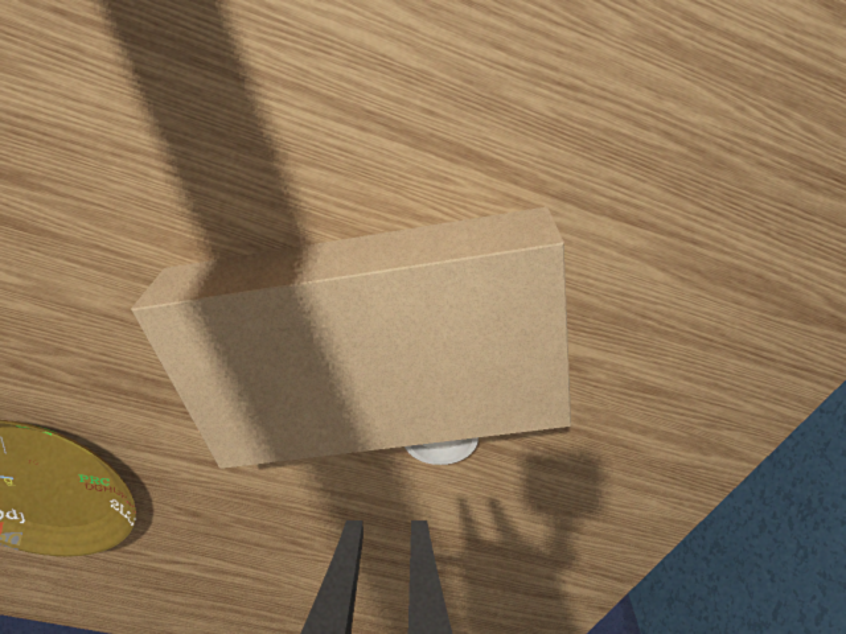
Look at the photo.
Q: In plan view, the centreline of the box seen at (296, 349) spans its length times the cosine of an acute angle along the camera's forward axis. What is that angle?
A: Approximately 80°
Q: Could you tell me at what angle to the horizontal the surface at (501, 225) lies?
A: Approximately 90°
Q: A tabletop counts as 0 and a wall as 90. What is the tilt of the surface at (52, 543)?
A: Approximately 37°
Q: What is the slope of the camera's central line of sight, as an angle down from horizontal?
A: Approximately 56°
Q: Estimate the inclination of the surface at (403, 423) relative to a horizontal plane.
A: Approximately 0°
